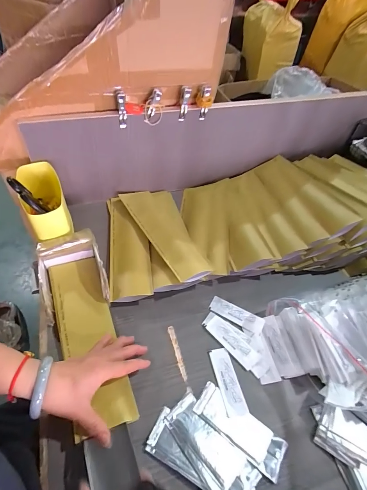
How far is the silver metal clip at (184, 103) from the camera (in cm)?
52.4
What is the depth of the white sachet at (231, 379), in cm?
39.7
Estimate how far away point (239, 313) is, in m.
0.46
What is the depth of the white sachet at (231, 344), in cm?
43.3
